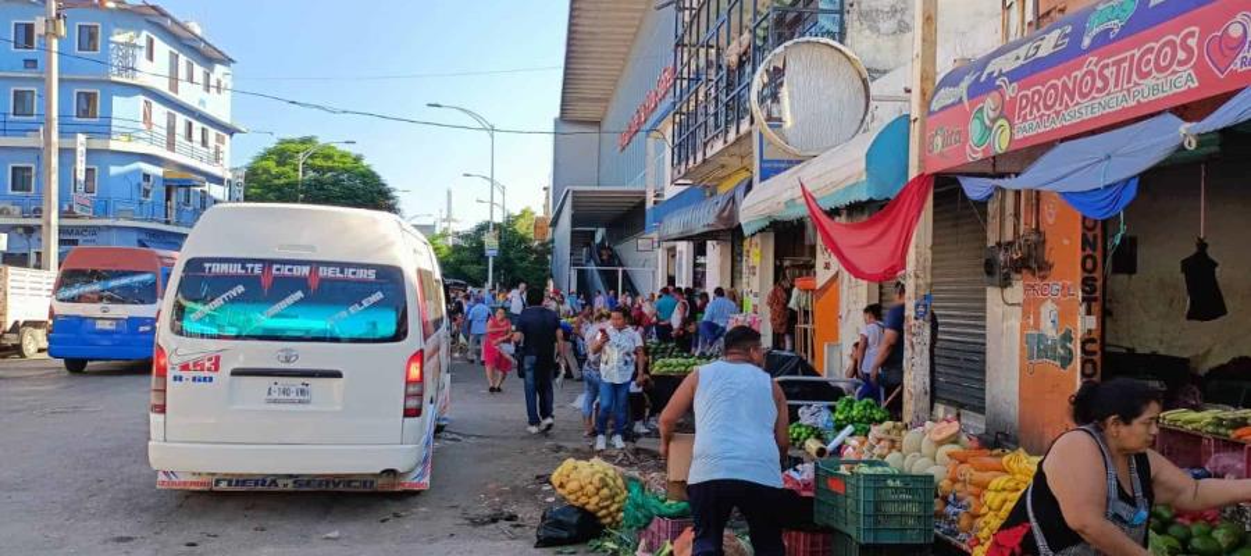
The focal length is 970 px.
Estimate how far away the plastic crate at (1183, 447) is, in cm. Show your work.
Opposite edges: (1155, 447), (1203, 447)
Actual span ≈ 31.2 cm
Apparent span = 1203 − 1155 = 48 px
Distance = focal length × actual span / apparent span = 970 × 31.2 / 48 = 630.5 cm
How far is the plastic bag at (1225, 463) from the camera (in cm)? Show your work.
Opposite edges: (1205, 465), (1250, 465)
Actual span ≈ 26.6 cm
Apparent span = 1250 − 1205 = 45 px
Distance = focal length × actual span / apparent span = 970 × 26.6 / 45 = 573.4 cm
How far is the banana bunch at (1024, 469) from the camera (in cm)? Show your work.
Opposite edges: (1033, 455), (1018, 489)
Actual span ≈ 23.3 cm
Apparent span = √((1033 − 1018)² + (489 − 455)²) = 37 px
Distance = focal length × actual span / apparent span = 970 × 23.3 / 37 = 610.8 cm
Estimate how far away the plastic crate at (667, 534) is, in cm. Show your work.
Opposite edges: (637, 555), (677, 517)
Actual span ≈ 34.0 cm
Apparent span = √((677 − 637)² + (555 − 517)²) = 55 px
Distance = focal length × actual span / apparent span = 970 × 34.0 / 55 = 599.6 cm
